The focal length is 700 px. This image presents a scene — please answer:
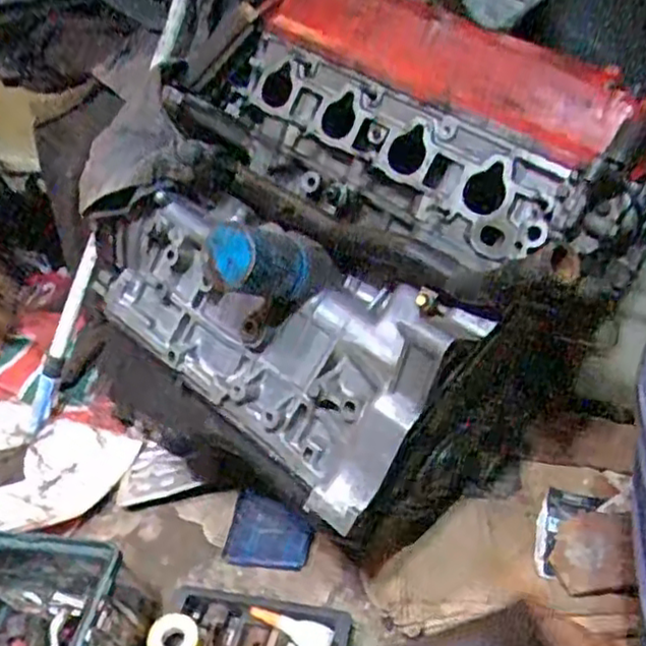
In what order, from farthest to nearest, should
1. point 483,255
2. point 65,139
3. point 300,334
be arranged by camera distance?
point 65,139 > point 300,334 > point 483,255

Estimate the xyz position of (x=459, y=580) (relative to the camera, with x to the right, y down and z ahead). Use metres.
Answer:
(0.154, 0.291, 0.777)

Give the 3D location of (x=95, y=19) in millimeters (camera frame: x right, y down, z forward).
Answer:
(-349, -464, 1116)

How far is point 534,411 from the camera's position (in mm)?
824

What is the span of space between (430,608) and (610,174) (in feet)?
1.60

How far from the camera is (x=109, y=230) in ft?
2.73

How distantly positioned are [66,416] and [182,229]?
0.43 m

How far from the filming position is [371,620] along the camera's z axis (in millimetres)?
798

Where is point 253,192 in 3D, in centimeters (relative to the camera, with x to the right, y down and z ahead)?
(-7.5, -14.2, 78.0)

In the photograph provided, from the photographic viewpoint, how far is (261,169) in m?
0.77

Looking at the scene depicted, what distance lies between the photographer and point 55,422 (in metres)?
1.06

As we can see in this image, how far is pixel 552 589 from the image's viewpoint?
0.76m

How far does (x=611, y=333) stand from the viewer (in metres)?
0.81

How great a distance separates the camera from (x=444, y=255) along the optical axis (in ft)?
2.04

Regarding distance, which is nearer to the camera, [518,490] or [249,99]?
[249,99]

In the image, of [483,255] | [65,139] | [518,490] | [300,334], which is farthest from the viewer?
[65,139]

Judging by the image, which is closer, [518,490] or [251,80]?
[251,80]

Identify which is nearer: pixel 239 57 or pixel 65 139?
pixel 239 57

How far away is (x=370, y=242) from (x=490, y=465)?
1.164ft

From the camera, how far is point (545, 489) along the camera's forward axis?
868 millimetres

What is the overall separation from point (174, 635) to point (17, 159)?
73.5 centimetres

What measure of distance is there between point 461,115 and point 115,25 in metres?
0.68

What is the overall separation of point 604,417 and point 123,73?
2.689ft
